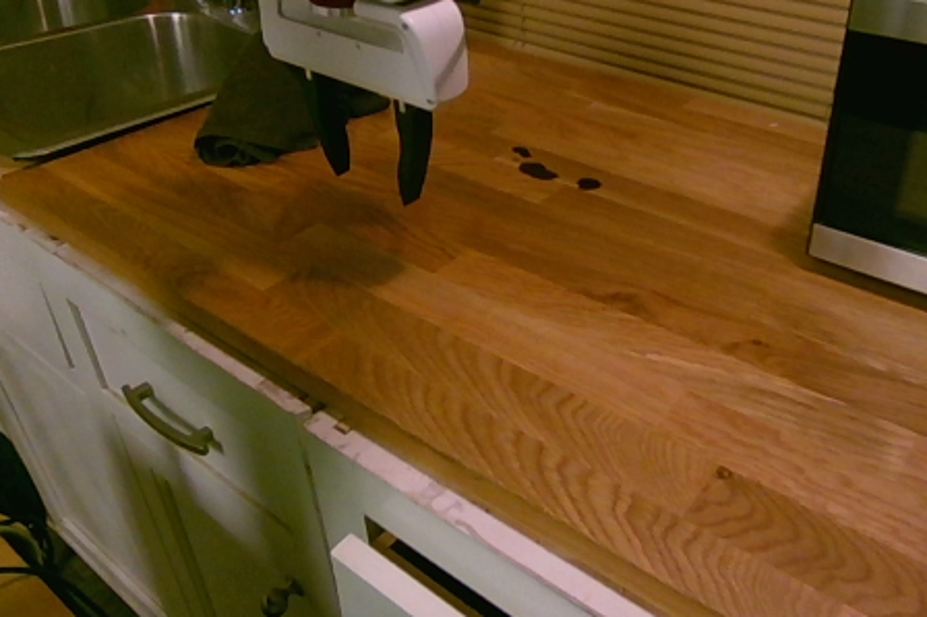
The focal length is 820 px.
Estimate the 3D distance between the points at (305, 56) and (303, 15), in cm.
3.3
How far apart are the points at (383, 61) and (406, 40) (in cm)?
3.4
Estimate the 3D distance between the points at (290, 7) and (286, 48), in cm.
3.6
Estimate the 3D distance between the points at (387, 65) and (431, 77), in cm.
4.5
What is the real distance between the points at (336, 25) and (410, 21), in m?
0.095
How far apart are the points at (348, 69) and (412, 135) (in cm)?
6.9
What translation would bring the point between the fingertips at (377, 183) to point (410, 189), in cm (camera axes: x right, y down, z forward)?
3.5, 0.7, -3.6
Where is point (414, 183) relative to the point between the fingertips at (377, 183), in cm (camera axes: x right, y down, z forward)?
3.8, 0.2, -3.6
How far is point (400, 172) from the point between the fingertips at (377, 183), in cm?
5.3
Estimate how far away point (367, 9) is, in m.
0.564
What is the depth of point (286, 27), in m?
0.649
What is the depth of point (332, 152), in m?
0.694
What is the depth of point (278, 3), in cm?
64.4
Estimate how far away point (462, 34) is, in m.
0.579
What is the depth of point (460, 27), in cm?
57.6
